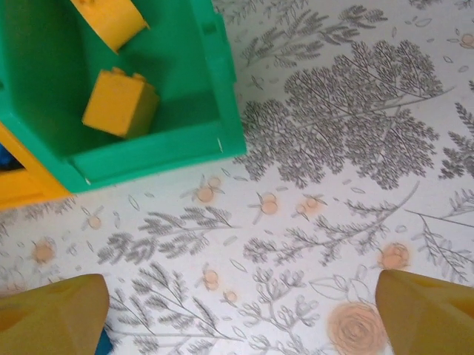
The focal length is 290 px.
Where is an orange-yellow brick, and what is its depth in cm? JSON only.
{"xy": [122, 105], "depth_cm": 18.7}
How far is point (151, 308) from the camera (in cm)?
21.4
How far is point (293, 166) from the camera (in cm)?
20.9
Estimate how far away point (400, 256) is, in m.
0.20
